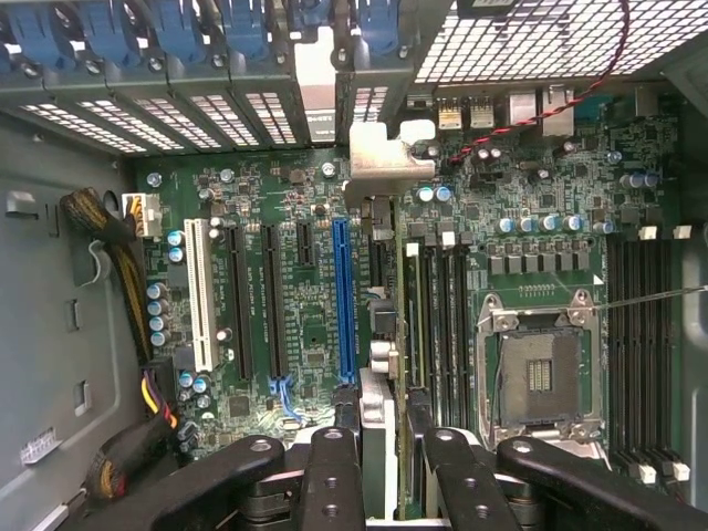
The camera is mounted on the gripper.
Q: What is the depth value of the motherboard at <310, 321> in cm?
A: 25.6cm.
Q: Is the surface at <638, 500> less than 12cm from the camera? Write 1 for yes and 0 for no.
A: 1
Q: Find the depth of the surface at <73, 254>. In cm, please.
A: 19.7cm.
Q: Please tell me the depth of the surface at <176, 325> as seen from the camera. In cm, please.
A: 25.3cm.
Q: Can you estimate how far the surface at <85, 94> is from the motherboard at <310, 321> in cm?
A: 15.7cm.
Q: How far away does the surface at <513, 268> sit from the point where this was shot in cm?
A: 25.5cm.
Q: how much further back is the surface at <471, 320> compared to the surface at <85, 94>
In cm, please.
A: 11.3cm.
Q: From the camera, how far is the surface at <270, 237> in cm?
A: 25.1cm.
